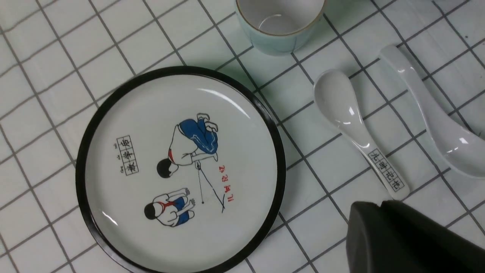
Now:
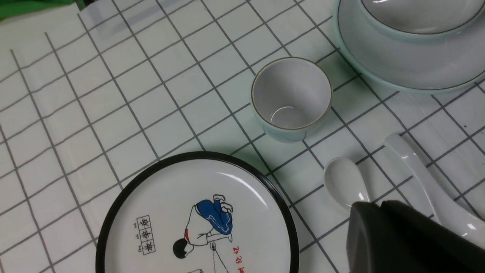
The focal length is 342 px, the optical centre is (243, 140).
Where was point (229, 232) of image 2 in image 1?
[215, 152]
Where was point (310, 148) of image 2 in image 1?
[300, 63]
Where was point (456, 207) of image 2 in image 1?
[450, 122]
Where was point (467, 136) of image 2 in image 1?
[467, 48]
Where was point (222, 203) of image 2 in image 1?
[206, 122]
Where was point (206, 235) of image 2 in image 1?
[190, 154]
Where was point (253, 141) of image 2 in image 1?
[238, 56]
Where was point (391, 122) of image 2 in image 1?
[388, 33]
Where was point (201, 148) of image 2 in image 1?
[181, 62]
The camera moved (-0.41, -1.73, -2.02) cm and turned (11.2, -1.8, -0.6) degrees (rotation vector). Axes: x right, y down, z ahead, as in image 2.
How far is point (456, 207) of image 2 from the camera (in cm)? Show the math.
In image 1: (450, 122)
Lens distortion: small
Without the rotation = (450, 122) rotated by (-11.2, 1.8, 0.6) degrees = (467, 192)
Disparity in y = 192 − 207 = -15 px
Pixels from centre = 192 − 140 = 52 px
Depth = (focal length × move down − pixels from centre × move ahead) / disparity = (342 × (-1.73) − 52 × (-2.02)) / (-15) = (-591.66 − (-105.04)) / (-15) = -486.62 / (-15) = 32.4 cm
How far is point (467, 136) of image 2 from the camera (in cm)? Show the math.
In image 1: (467, 48)
Lens distortion: small
Without the rotation = (467, 48) rotated by (-11.2, 1.8, 0.6) degrees = (476, 118)
Disparity in y = 118 − 136 = -18 px
Pixels from centre = 118 − 140 = -22 px
Depth = (focal length × move down − pixels from centre × move ahead) / disparity = (342 × (-1.73) − (-22) × (-2.02)) / (-18) = (-591.66 − 44.44) / (-18) = -636.1 / (-18) = 35.3 cm
